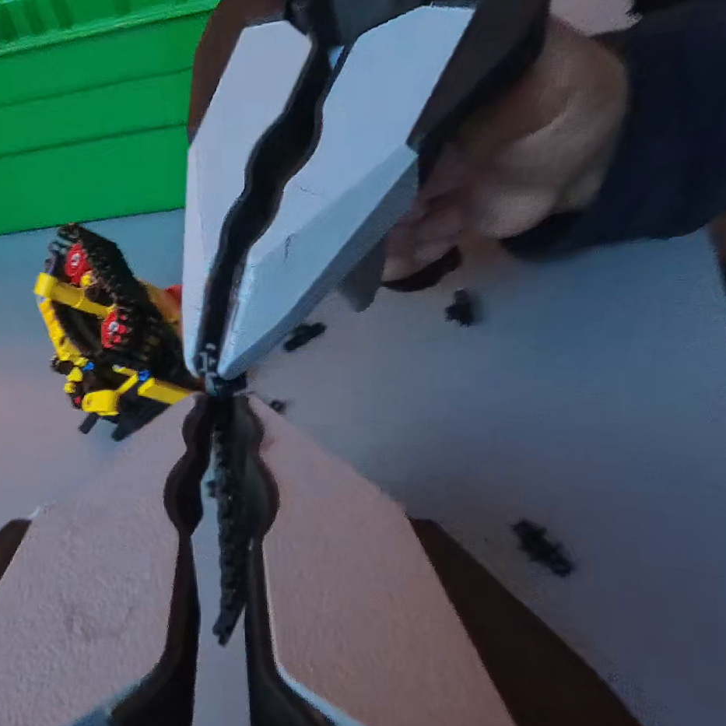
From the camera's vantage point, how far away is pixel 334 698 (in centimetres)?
6.5

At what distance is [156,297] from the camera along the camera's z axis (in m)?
0.254

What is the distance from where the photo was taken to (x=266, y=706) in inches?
2.66

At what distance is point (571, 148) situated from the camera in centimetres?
24.1

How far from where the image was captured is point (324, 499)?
9.8cm

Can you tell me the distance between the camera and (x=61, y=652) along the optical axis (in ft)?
0.209

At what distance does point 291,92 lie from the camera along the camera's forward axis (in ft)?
0.557

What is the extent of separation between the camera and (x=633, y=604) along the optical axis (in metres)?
0.197
